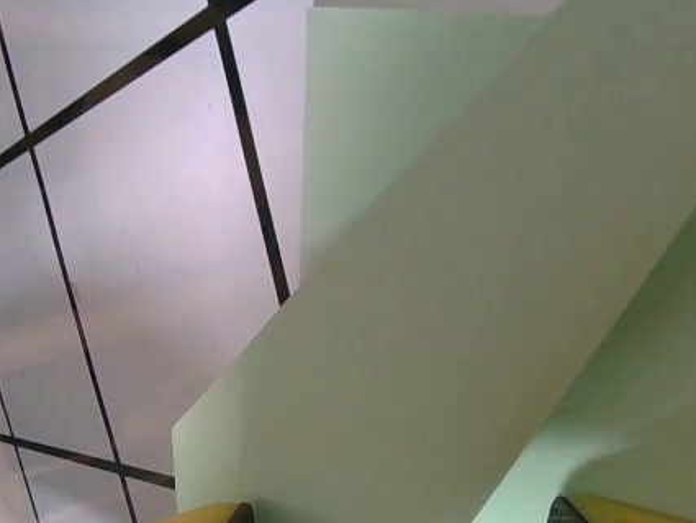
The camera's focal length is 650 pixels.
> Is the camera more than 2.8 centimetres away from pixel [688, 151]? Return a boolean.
True
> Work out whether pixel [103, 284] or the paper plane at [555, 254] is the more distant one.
Pixel [103, 284]
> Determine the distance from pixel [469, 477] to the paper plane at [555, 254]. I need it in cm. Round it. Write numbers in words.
Three centimetres
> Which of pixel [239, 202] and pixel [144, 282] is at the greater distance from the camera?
Pixel [144, 282]
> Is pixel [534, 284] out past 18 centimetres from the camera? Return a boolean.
False
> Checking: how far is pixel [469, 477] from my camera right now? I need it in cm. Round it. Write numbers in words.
Eight centimetres
